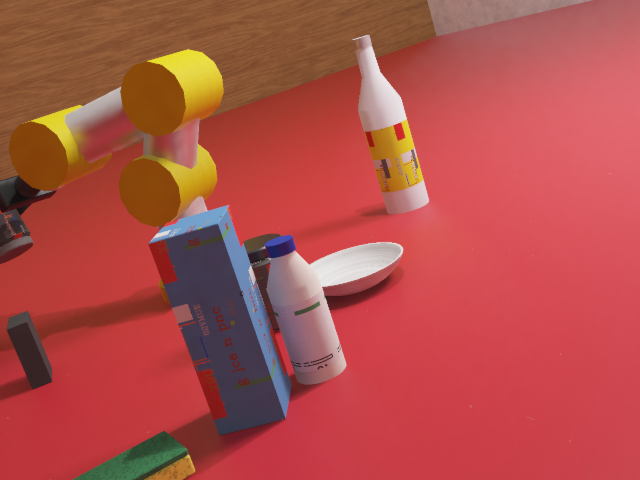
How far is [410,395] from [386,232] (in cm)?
57.5

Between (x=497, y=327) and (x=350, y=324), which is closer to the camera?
(x=497, y=327)

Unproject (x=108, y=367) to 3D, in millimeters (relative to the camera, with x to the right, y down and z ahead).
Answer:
(-283, 171, 1087)

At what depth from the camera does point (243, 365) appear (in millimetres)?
771

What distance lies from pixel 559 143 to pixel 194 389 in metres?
0.924

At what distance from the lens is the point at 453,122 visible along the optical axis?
83.26 inches

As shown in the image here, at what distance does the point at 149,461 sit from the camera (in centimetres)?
72.8

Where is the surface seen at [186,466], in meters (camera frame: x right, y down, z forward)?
(-0.120, 0.204, 0.730)

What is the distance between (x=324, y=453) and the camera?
2.302 ft

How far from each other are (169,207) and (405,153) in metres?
0.411

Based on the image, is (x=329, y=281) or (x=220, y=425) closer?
(x=220, y=425)

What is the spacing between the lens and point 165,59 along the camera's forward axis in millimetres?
1169

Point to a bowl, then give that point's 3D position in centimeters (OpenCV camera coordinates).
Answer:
(357, 267), at (5.3, 3.9, 115.1)

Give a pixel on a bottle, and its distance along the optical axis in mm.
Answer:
(302, 314), 821 mm

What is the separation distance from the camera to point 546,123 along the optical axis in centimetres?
174.8

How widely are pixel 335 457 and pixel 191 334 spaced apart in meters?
0.181

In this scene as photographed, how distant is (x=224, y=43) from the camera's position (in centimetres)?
490.0

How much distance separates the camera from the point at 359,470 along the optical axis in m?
0.659
